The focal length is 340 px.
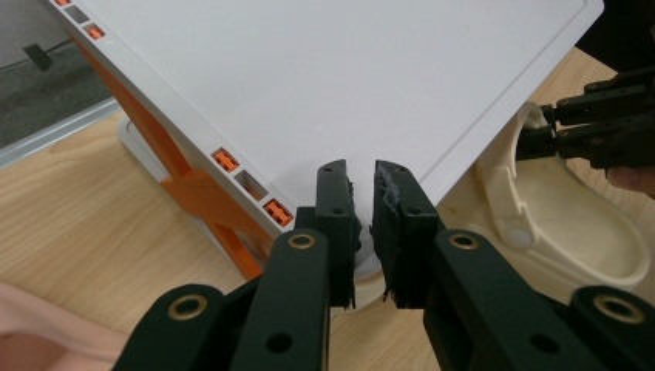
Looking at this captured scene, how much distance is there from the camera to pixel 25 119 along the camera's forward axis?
104.4 cm

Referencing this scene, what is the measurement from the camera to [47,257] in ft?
0.823

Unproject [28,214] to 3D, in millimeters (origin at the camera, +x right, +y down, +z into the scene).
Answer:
(-238, 23, 265)

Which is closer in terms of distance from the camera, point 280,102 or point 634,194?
point 280,102

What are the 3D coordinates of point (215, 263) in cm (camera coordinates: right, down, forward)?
(-8.9, 6.1, 26.4)

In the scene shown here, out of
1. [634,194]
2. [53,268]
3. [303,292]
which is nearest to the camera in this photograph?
[303,292]

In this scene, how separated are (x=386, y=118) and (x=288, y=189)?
0.160 feet

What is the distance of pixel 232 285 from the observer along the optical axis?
0.257 m

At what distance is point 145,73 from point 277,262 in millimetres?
102

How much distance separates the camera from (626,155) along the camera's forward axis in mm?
195

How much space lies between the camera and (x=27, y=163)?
28.6 centimetres

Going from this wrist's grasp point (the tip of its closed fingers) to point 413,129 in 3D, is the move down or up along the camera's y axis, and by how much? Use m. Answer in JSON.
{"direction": "up", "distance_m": 0.024}

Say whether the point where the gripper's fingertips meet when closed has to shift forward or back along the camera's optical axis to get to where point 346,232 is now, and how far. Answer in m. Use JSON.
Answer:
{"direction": "back", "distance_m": 0.033}

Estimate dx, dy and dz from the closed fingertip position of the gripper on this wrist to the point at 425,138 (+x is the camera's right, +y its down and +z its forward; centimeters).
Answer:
(2.7, -2.0, 1.4)

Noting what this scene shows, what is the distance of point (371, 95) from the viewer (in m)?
0.136

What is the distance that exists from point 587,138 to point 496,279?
205 mm

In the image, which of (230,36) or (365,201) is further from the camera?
(230,36)

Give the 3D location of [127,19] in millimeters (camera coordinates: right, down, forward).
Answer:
(-85, -70, 141)

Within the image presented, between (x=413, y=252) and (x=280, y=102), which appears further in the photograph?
(x=280, y=102)

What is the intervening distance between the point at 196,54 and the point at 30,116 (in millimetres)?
1286

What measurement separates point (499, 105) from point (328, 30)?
3.27 inches

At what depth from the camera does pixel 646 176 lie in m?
0.196

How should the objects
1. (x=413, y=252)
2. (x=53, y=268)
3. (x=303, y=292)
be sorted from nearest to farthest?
(x=303, y=292) → (x=413, y=252) → (x=53, y=268)

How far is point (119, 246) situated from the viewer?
26.1 centimetres

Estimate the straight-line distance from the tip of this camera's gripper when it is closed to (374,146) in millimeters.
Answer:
16

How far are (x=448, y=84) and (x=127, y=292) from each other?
256mm

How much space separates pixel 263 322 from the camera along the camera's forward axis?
5.3 cm
